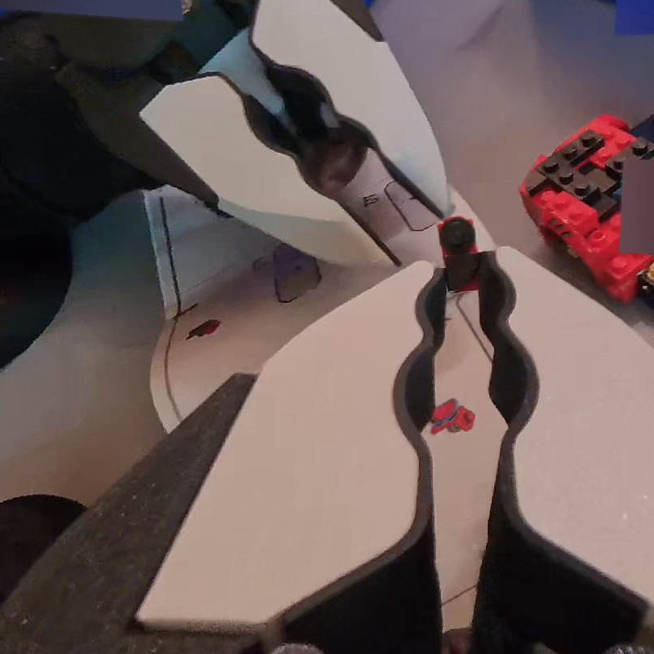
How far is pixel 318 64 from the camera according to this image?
200 mm

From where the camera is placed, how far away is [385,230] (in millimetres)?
247

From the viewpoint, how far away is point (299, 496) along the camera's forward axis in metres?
0.079

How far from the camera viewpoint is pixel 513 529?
0.069 metres

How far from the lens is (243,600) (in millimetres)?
69
